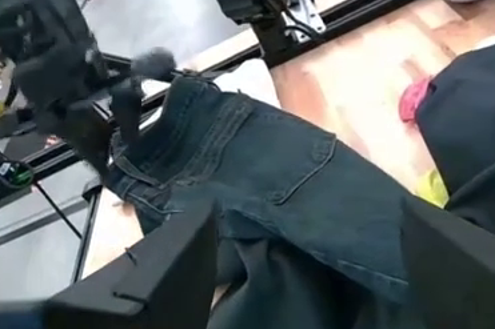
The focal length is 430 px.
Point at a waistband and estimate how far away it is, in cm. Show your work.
Pixel: (175, 153)
Opposite edges: (147, 183), (221, 92)
Size in the image = √((221 − 147)² + (183 − 92)²) = 117 px
Physical size ≈ 14.2 cm
Distance from the camera = focal length × physical size / size in the image = 430 × 14.2 / 117 = 52.2 cm
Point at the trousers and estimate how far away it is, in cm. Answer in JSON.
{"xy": [314, 327], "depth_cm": 35.5}
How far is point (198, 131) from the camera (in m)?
0.515
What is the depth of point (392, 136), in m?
0.517
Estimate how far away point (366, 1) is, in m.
0.746
